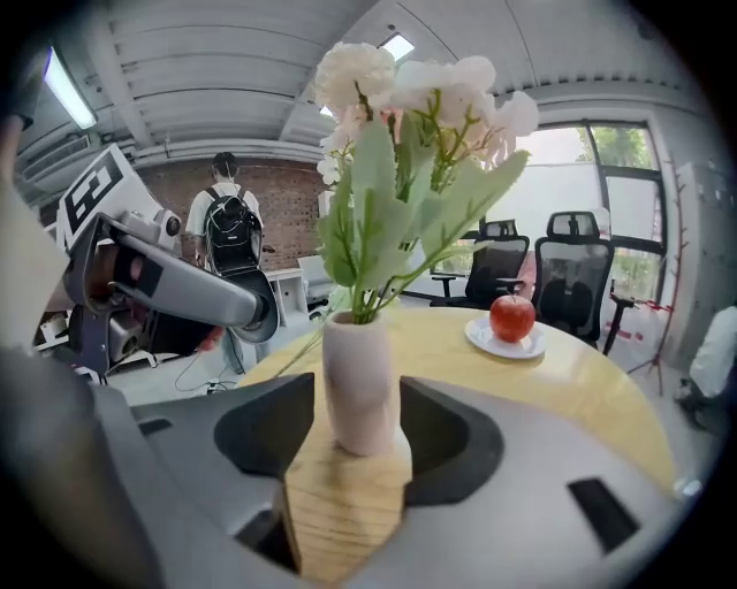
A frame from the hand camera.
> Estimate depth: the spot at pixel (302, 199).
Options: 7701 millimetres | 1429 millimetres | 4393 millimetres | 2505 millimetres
2505 millimetres
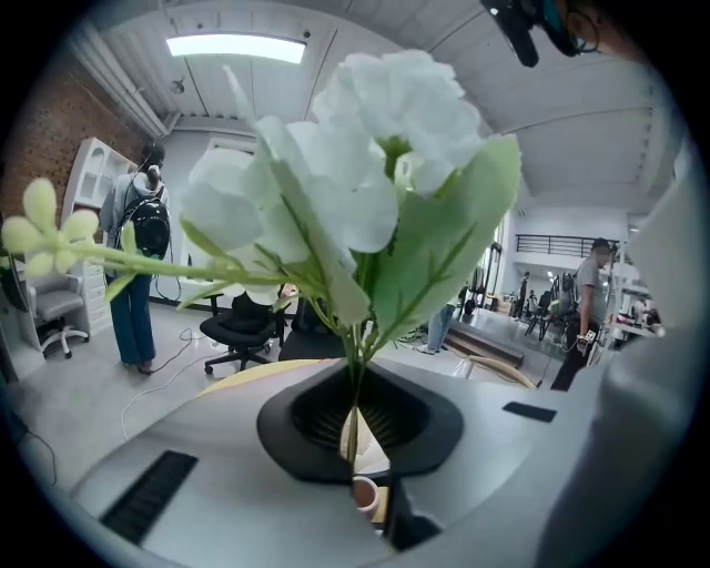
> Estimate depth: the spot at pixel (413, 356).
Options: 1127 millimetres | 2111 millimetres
2111 millimetres
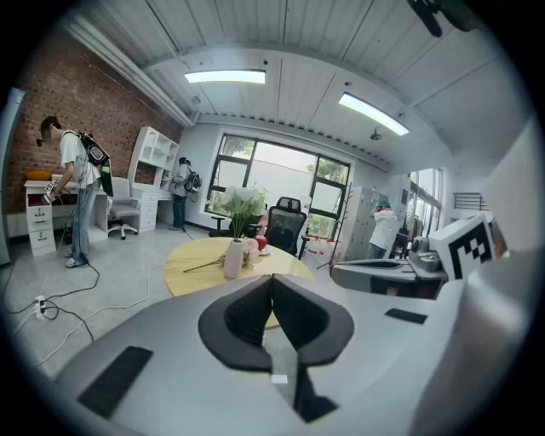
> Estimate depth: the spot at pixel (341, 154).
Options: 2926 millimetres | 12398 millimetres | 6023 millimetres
2926 millimetres
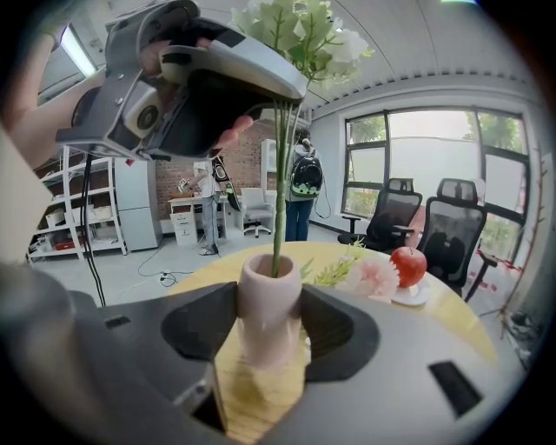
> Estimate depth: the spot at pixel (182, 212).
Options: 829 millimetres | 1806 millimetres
1806 millimetres
